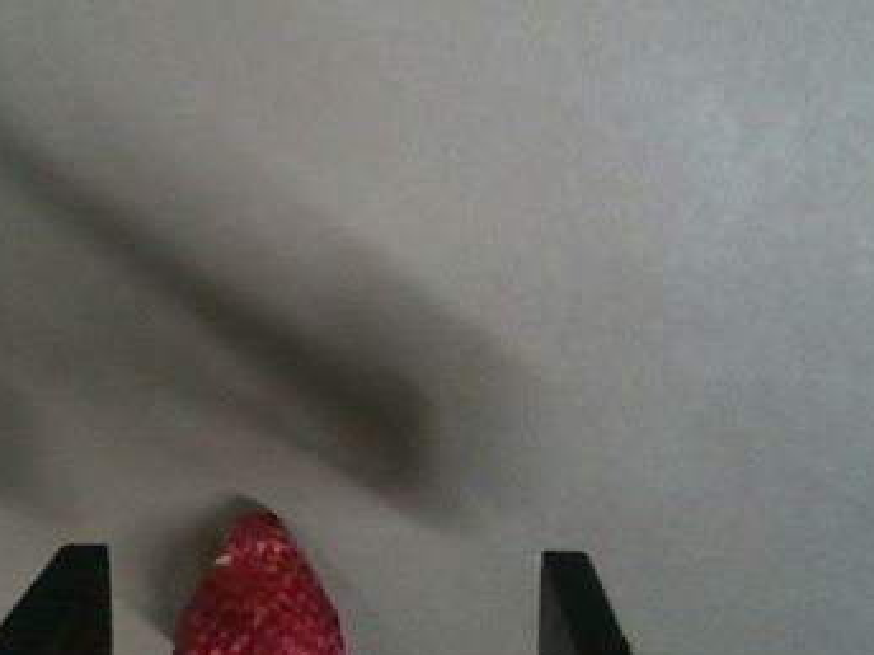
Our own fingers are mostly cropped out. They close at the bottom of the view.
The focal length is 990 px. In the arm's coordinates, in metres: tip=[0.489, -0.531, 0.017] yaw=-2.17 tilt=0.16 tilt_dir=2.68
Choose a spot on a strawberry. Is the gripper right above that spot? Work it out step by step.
Strawberry: at (257, 638)
Going straight down, the gripper lands at: (326, 598)
Offset right in the image ~ -0.011 m
Offset up in the image ~ -0.002 m
Image right, in the arm's axes = (cos(yaw), sin(yaw)) = (cos(-2.17), sin(-2.17)) = (-0.564, -0.826)
Image up, in the arm's axes = (-sin(yaw), cos(yaw)) = (0.826, -0.564)
Move = offset right * image right + offset up * image up = -0.011 * (-0.564, -0.826) + (-0.002) * (0.826, -0.564) = (0.005, 0.010) m
Goal = tip + move = (0.489, -0.531) + (0.005, 0.010) = (0.494, -0.521) m
Length of the move = sqrt(0.005**2 + 0.010**2) = 0.011 m
Lined up (within 0.02 m)? 0.011 < 0.02, so yes
